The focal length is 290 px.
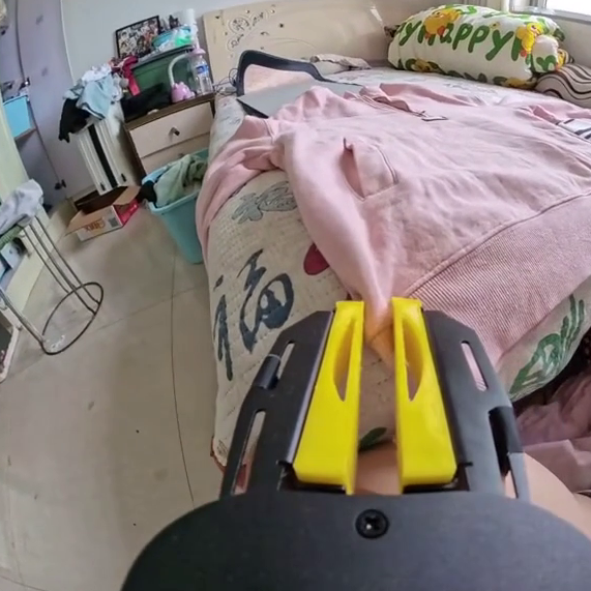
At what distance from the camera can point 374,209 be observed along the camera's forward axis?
0.760ft

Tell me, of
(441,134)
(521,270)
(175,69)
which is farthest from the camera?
(175,69)

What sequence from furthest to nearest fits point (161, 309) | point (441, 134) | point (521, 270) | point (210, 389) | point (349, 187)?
point (161, 309)
point (210, 389)
point (441, 134)
point (349, 187)
point (521, 270)

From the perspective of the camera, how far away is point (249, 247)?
28.8 cm

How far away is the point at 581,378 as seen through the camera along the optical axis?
363 millimetres

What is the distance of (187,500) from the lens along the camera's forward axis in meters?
0.596

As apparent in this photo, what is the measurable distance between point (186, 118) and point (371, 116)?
5.005 ft

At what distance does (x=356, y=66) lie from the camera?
1.602 meters

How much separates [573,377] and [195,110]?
2.119m

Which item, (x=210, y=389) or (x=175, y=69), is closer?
(x=210, y=389)

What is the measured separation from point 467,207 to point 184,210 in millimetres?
984

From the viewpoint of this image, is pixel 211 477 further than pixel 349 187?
Yes

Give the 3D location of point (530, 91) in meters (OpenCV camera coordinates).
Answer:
(1.176, -1.145, 0.970)

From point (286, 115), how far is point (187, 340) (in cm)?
70.8

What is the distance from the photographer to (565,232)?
0.606ft

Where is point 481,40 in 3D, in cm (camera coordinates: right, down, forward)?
(89.3, -143.0, 98.2)

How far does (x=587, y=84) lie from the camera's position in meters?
0.701

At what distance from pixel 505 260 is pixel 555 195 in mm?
138

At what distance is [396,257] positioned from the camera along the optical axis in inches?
7.81

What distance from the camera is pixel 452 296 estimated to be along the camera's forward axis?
17.4 centimetres

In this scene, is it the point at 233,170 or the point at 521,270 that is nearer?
the point at 521,270

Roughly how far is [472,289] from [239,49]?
2.444m

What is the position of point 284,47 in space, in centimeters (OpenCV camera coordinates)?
(-22.1, -184.3, 174.7)
